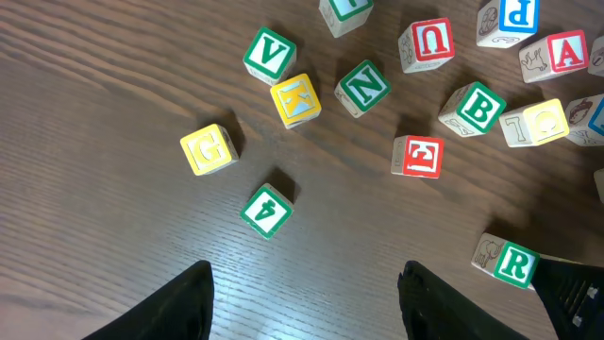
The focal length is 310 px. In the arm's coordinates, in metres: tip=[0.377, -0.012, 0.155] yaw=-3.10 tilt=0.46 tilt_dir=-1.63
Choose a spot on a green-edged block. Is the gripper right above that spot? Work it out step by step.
Green-edged block: at (267, 212)
Where the gripper would land: (293, 216)
Gap right in the image ~ -0.020 m
Gap up in the image ~ 0.003 m
Image right, in the arm's axes = (cos(yaw), sin(yaw)) = (cos(-3.10), sin(-3.10)) = (-0.999, -0.042)
Image up, in the arm's axes = (-sin(yaw), cos(yaw)) = (0.042, -0.999)
Move = gap right * image right + gap up * image up = -0.020 * (-0.999, -0.042) + 0.003 * (0.042, -0.999) = (0.020, -0.002) m
Target = tip + move = (0.377, -0.012) + (0.020, -0.002) = (0.397, -0.014) m
Distance to move = sqrt(0.020**2 + (-0.002)**2) = 0.02010 m
Lined up (within 0.02 m)? 0.02010 >= 0.02, so no
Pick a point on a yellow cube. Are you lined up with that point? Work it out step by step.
Yellow cube: at (294, 95)
Where the gripper would land: (293, 216)
Gap right in the image ~ 0.000 m
Gap up in the image ~ 0.089 m
Image right, in the arm's axes = (cos(yaw), sin(yaw)) = (cos(-3.10), sin(-3.10)) = (-0.999, -0.042)
Image up, in the arm's axes = (-sin(yaw), cos(yaw)) = (0.042, -0.999)
Move = gap right * image right + gap up * image up = 0.000 * (-0.999, -0.042) + 0.089 * (0.042, -0.999) = (0.004, -0.089) m
Target = tip + move = (0.377, -0.012) + (0.004, -0.089) = (0.381, -0.101) m
Distance to move = sqrt(0.004**2 + (-0.089)**2) = 0.089 m
Lined up (within 0.02 m)? 0.089 >= 0.02, so no
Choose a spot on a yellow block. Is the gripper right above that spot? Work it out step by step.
Yellow block: at (544, 114)
Where the gripper would land: (293, 216)
Gap right in the image ~ 0.190 m
Gap up in the image ~ 0.078 m
Image right, in the arm's axes = (cos(yaw), sin(yaw)) = (cos(-3.10), sin(-3.10)) = (-0.999, -0.042)
Image up, in the arm's axes = (-sin(yaw), cos(yaw)) = (0.042, -0.999)
Move = gap right * image right + gap up * image up = 0.190 * (-0.999, -0.042) + 0.078 * (0.042, -0.999) = (-0.187, -0.086) m
Target = tip + move = (0.377, -0.012) + (-0.187, -0.086) = (0.190, -0.098) m
Distance to move = sqrt((-0.187)**2 + (-0.086)**2) = 0.206 m
Lined up (within 0.02 m)? 0.206 >= 0.02, so no
